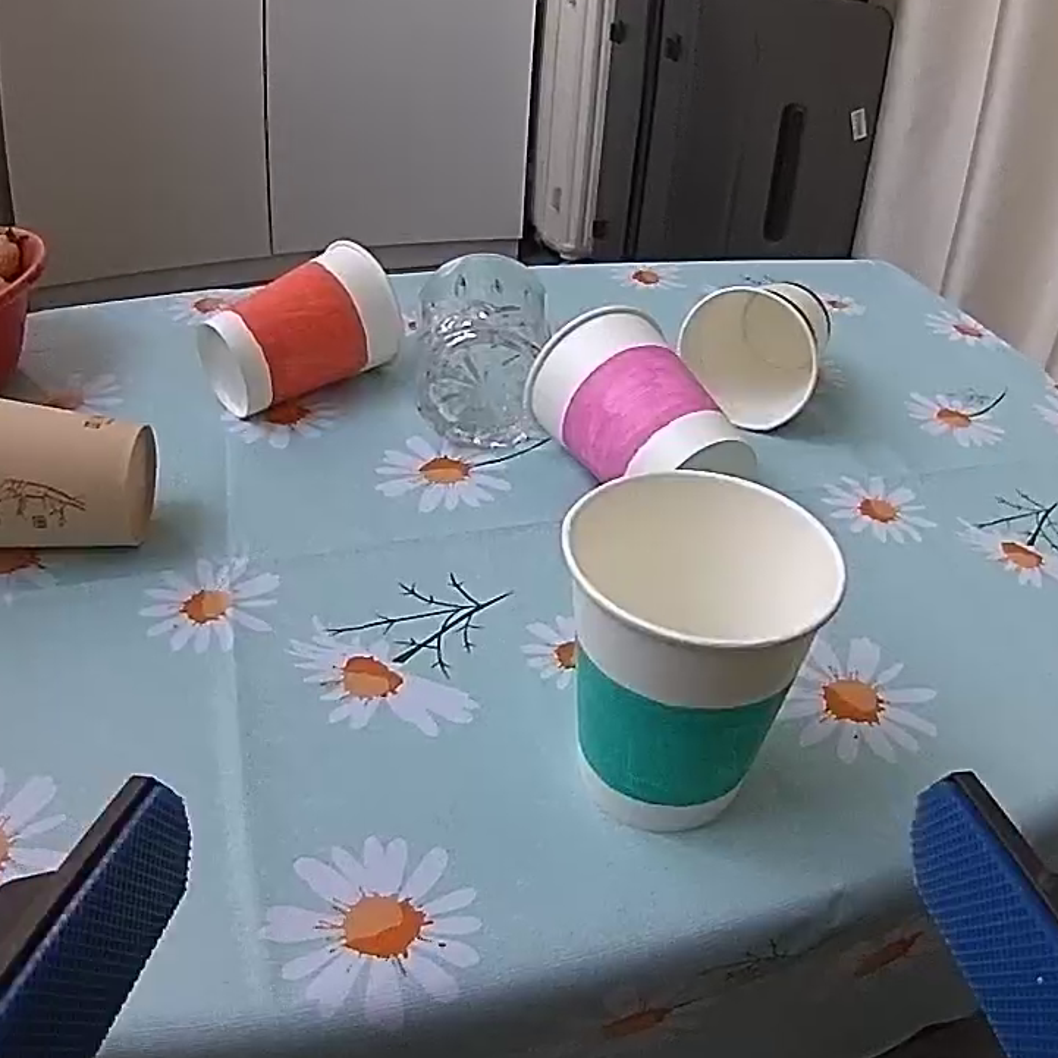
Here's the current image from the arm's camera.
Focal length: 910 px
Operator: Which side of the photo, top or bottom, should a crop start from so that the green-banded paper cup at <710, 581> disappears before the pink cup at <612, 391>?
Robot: Bottom
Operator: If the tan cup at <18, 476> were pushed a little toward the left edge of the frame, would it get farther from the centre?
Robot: Yes
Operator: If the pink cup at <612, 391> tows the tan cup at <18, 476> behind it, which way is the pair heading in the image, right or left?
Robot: Right
